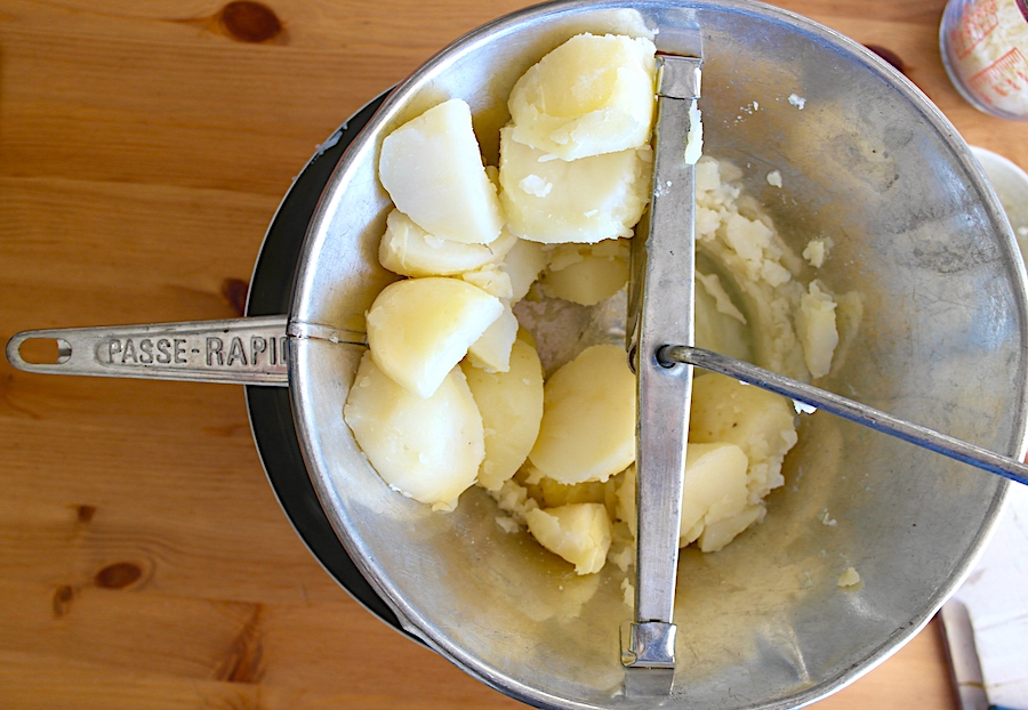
Can you estimate how wide the metal handle seen at (x=663, y=380) actually is? In centimeters, please. 1.6 centimeters
Please work out how wide the boiled potato chunk seen at (x=417, y=434) is. In centimeters, please. 4.9 centimeters
What is the true length of the metal handle seen at (x=663, y=380), not its size in pixels? In centimeters, please. 19.7 centimeters
depth of the boiled potato chunk seen at (x=417, y=434)
In centimeters, please. 29.6 centimeters
